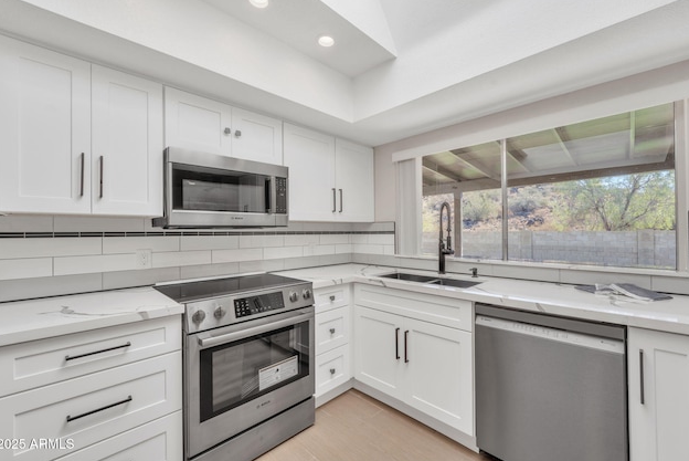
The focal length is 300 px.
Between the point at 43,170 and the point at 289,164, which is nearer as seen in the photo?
the point at 43,170

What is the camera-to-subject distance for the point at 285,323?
188 cm

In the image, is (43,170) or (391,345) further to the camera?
(391,345)

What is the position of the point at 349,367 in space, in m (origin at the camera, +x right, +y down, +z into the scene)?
(0.04, 1.12, 2.42)

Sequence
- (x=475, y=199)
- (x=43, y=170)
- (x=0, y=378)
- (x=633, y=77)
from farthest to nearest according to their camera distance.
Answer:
(x=475, y=199) → (x=633, y=77) → (x=43, y=170) → (x=0, y=378)

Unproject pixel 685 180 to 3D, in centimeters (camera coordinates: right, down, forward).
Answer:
(185, -27, 158)

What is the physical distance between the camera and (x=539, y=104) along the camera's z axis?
2030mm

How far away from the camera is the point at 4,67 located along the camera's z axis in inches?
51.3

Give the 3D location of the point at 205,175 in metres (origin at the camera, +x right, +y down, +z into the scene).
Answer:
(-0.87, -0.35, 1.87)

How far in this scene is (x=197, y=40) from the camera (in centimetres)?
155

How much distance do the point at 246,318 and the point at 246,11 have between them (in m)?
1.72

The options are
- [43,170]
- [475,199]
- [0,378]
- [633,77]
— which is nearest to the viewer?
[0,378]

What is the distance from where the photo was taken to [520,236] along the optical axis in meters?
2.23

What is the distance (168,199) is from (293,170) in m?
0.97

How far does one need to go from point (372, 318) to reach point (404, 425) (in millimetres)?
735

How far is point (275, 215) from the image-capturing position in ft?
7.12

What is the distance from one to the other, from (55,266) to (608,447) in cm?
290

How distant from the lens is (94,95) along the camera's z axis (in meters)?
1.51

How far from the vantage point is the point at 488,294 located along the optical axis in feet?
5.53

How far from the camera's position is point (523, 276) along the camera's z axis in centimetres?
213

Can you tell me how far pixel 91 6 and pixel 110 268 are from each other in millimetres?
1344

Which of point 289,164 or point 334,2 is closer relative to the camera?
point 334,2

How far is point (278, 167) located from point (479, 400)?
1.99 m
